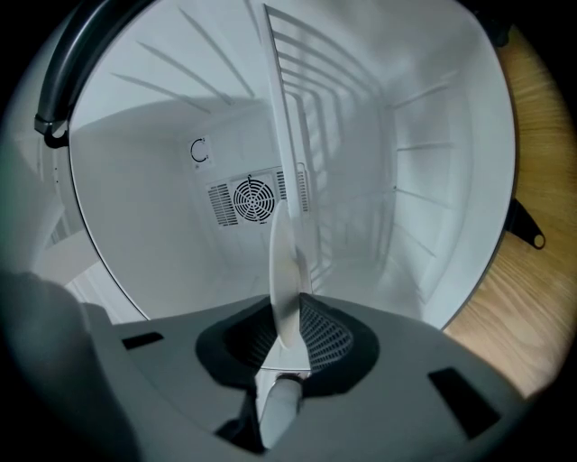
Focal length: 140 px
Prompt: How far off is the spot at (253, 206) from whoever took this picture in cm? Round it.
Response: 24 cm

Prompt: The spot at (242, 213) farther than the spot at (242, 124) by in cm? Round it.
Response: 7 cm

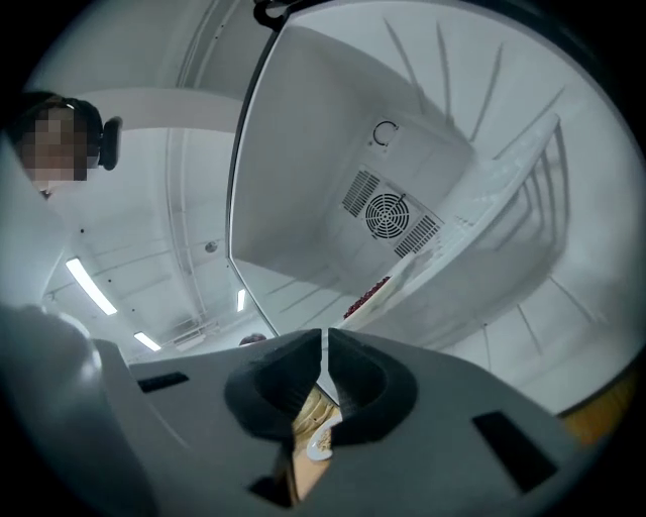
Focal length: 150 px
Prompt: How far off is the spot at (300, 239) from whoever took this picture in cm? Round it.
Response: 37 cm

Prompt: The spot at (185, 245) farther than the spot at (365, 230) by in cm? Round it.
Response: 187 cm

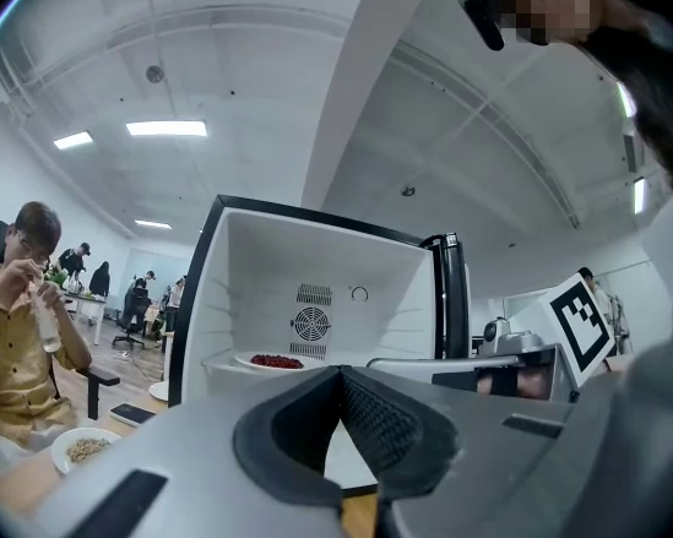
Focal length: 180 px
Prompt: How far off is the spot at (226, 216) from whoever took this picture in cm? Round it.
Response: 25 cm

Prompt: The spot at (335, 162) farther than the spot at (463, 320) by in cm? Round it.
Response: 99 cm

